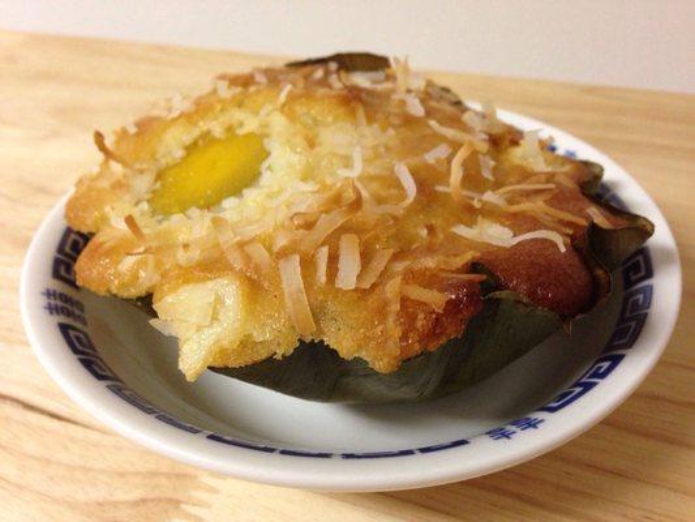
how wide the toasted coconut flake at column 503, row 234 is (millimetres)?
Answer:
5 millimetres
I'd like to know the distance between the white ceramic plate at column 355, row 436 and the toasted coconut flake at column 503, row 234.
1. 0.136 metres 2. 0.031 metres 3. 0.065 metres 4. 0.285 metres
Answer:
3
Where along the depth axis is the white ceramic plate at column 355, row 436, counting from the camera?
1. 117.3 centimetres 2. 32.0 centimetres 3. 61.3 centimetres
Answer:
2
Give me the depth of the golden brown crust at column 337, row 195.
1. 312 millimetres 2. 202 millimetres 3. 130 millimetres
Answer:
1
